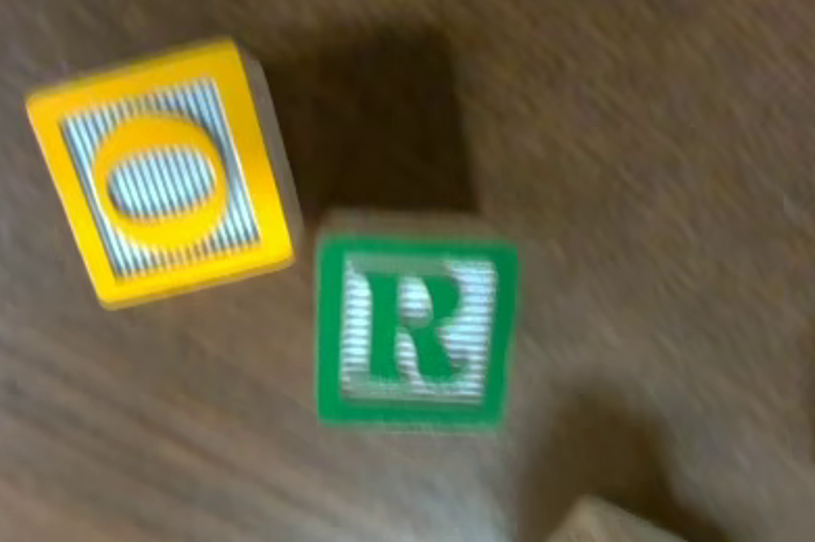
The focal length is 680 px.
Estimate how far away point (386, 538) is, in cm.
15.2
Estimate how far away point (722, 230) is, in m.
0.13
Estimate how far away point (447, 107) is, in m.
0.12
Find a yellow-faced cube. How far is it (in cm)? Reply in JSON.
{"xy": [159, 138], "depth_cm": 9.3}
